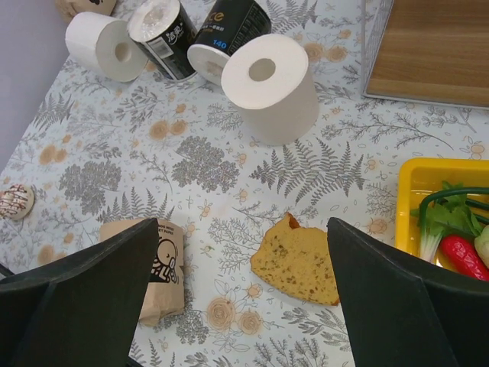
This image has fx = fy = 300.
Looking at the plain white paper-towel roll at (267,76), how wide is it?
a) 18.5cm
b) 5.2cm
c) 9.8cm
c) 9.8cm
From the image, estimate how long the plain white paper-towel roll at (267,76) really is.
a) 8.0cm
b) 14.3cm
b) 14.3cm
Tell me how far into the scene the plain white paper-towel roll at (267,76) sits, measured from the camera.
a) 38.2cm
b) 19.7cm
a) 38.2cm
